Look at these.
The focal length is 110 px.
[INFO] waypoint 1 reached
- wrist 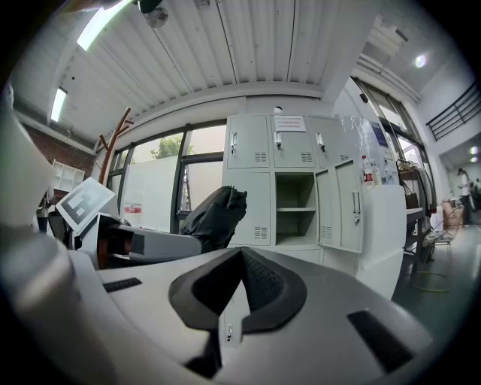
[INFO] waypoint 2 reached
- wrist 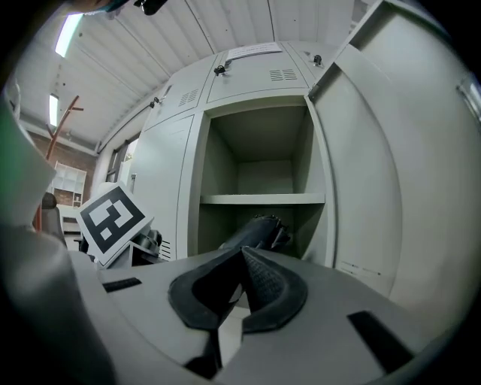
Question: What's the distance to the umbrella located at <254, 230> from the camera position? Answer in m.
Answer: 0.16m.

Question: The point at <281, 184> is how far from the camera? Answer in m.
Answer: 0.56m.

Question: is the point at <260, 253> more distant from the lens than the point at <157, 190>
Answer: No.

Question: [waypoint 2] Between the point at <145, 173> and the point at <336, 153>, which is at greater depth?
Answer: The point at <145, 173>.

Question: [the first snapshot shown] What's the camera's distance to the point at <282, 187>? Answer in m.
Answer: 1.03m.

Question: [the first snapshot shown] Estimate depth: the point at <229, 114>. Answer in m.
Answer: 1.61m.

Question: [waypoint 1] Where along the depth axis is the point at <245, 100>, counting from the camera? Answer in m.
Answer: 1.39m.

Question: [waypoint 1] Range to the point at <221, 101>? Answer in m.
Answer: 1.43m.

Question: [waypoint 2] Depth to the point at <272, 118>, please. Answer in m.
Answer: 0.30m.

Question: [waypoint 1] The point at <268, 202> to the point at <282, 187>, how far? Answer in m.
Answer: 0.47m.

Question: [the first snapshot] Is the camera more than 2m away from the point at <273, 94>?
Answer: No.

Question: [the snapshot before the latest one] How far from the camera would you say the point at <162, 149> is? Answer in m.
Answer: 1.80m.

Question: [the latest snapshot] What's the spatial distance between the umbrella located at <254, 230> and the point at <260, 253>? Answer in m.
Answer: 0.07m.

